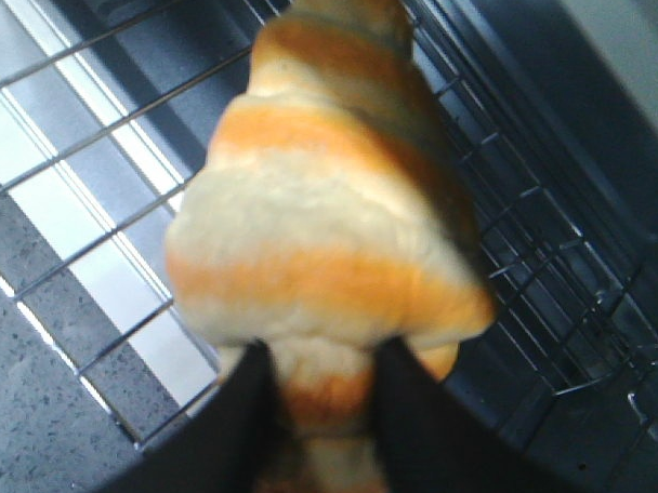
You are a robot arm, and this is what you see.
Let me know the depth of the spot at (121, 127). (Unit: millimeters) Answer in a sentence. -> The spot at (121, 127) has a depth from the camera of 189 millimeters.
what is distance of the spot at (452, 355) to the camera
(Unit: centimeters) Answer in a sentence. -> The distance from the camera to the spot at (452, 355) is 13 centimeters.
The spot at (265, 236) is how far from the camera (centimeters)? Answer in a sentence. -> The estimated depth of the spot at (265, 236) from the camera is 11 centimeters.
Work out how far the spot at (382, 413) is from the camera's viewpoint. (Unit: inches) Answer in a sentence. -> The spot at (382, 413) sits 4 inches from the camera.
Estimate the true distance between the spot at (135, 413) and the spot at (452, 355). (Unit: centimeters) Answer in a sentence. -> Taking depth into account, the spot at (135, 413) and the spot at (452, 355) are 13 centimeters apart.
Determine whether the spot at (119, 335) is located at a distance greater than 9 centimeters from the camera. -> yep
